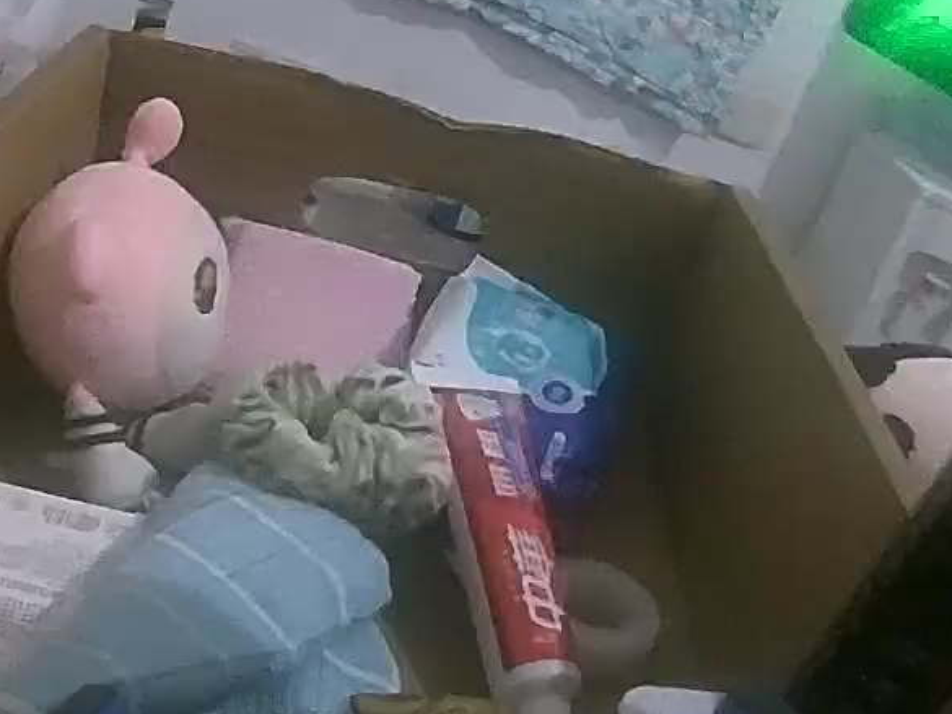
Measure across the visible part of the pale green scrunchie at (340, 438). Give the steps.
Physical size ≈ 7.4 cm
Edges: (246, 391), (452, 481)
Apparent size = sqrt((452 - 246)^2 + (481 - 391)^2) = 225 px
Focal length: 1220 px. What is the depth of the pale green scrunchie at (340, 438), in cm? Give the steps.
Distance from the camera = focal length * physical size / apparent size = 1220 * 7.4 / 225 = 40.1 cm
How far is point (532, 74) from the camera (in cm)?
176.2
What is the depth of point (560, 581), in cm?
38.9
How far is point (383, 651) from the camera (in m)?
0.35
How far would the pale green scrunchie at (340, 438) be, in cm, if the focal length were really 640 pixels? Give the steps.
Distance from the camera = focal length * physical size / apparent size = 640 * 7.4 / 225 = 21.0 cm
